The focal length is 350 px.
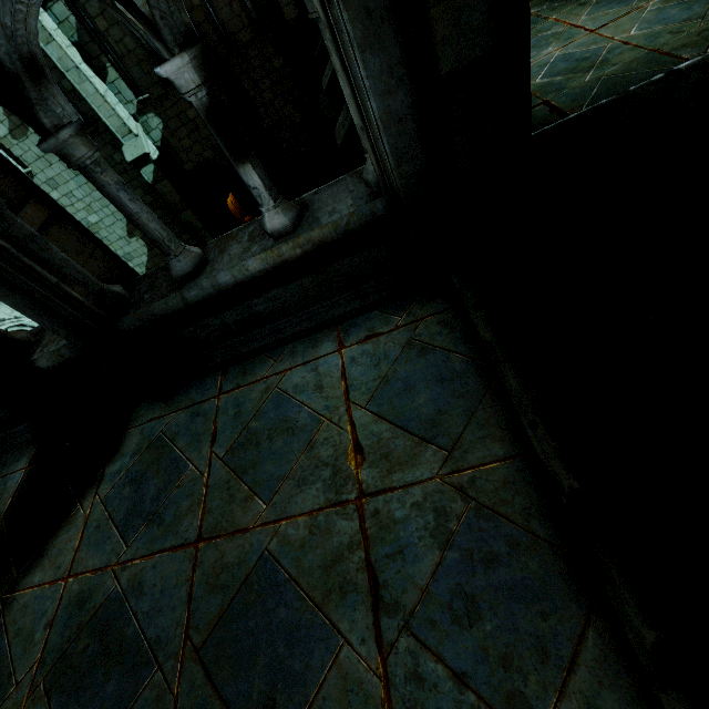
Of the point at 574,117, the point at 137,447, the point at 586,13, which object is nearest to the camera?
the point at 574,117

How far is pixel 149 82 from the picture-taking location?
429 inches

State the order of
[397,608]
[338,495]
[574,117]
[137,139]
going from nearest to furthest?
[397,608], [338,495], [574,117], [137,139]

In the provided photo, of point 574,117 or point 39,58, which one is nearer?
point 39,58

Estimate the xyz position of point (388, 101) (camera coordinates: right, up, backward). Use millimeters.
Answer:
(202, 1515, -2121)

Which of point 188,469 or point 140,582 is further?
point 188,469

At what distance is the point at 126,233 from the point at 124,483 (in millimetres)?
14147

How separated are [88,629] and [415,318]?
140 inches

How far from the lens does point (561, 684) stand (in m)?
1.61

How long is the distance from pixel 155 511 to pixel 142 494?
11.3 inches

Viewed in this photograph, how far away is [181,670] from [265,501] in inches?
42.8

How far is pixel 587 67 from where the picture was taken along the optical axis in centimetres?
337

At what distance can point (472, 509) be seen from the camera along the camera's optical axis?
2143 mm

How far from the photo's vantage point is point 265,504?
2701 mm

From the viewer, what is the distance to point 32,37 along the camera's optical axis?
1.99 m

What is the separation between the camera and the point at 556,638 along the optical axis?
5.55 feet

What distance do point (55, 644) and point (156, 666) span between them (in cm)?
107

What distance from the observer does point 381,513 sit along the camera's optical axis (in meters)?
2.33

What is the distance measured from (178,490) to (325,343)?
183 centimetres

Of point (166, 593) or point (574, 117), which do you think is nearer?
point (166, 593)

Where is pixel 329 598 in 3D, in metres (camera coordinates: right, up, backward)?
(-0.15, -1.49, -2.17)

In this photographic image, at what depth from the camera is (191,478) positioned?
3.14m

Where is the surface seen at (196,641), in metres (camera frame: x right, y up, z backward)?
(-1.04, -1.88, -2.32)
